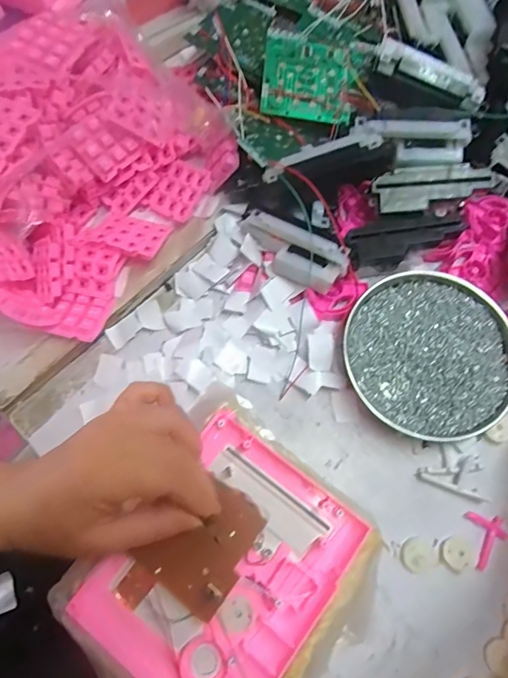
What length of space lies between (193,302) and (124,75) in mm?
194

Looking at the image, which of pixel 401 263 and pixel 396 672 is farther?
pixel 401 263

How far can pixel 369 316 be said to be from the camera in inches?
14.90

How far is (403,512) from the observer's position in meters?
0.342

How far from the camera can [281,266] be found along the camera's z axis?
1.226 feet

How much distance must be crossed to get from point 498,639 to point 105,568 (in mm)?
279

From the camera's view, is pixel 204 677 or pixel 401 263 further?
pixel 401 263

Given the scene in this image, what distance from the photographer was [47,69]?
1.198ft

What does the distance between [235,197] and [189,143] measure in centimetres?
6.6

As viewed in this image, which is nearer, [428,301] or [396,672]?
[396,672]

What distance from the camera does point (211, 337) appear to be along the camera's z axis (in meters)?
0.379

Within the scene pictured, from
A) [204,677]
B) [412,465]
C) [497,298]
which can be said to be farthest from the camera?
[497,298]

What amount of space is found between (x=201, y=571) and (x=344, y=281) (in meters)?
0.248

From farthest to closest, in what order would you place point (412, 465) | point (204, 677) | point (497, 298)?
point (497, 298) > point (412, 465) > point (204, 677)

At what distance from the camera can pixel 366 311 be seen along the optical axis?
37.9 cm

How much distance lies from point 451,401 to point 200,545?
0.712ft

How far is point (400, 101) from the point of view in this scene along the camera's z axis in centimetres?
37.8

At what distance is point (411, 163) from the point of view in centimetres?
37.6

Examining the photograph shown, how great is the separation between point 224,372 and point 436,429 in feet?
0.566

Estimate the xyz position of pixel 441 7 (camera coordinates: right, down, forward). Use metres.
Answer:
(0.170, -0.300, 0.407)

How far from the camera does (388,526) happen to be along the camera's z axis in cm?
33.9

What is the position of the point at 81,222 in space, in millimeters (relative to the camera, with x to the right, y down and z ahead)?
(-155, -105, 403)

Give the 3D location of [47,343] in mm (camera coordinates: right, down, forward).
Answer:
(-173, 3, 374)
